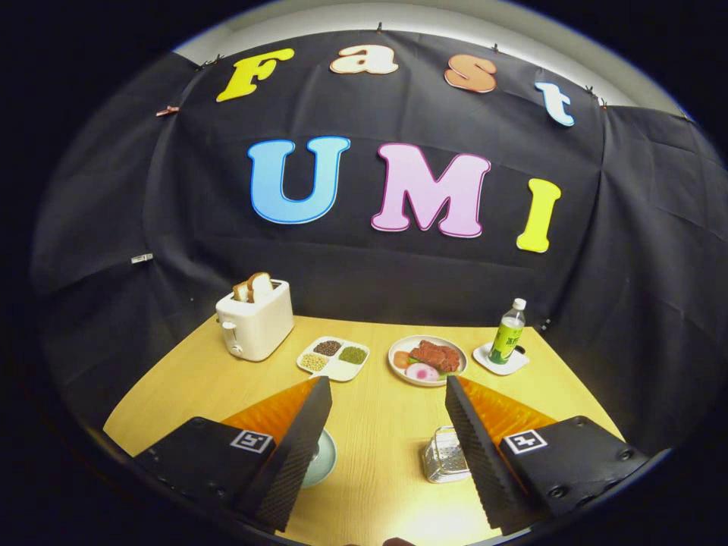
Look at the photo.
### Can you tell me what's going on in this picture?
A two-jawed gripper with orange and black fingers is held over a wooden table set with a toaster, plates of food and a bottle, in front of a black cloth backdrop with colorful letters spelling "Fast UMI".

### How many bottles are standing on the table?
One

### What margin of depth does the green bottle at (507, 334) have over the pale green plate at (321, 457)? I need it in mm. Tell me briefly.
Around 211 mm deeper.

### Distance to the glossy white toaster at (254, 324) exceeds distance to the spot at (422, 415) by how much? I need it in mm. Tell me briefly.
About 128 mm.

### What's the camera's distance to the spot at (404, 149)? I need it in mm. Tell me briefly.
Roughly 665 mm from the viewpoint.

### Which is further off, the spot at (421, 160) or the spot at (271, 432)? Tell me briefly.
The spot at (421, 160), it's more distant.

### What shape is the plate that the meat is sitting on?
Round

